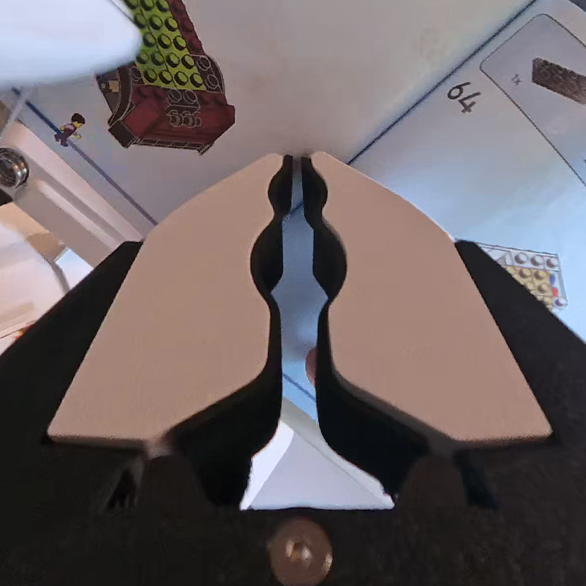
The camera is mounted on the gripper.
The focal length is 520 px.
What's the range from the camera to pixel (x=365, y=287)?
8.7 cm
From where this photo was taken, how far away is pixel (x=453, y=98)?
12.4 cm
Pixel (x=0, y=437) — depth?
6.9 cm
how far between pixel (x=384, y=405) and pixel (x=365, y=287)
2.2 cm
Determine whether pixel (x=384, y=405) is positioned at a distance of less than 20 cm from the camera. Yes or no?
yes
Who's closer to the camera, pixel (x=15, y=246) or pixel (x=98, y=40)?
pixel (x=98, y=40)
how far pixel (x=15, y=246) from pixel (x=360, y=491)
28.7 cm
How far into the scene is pixel (x=360, y=491), counting from the camera?
40.8 cm
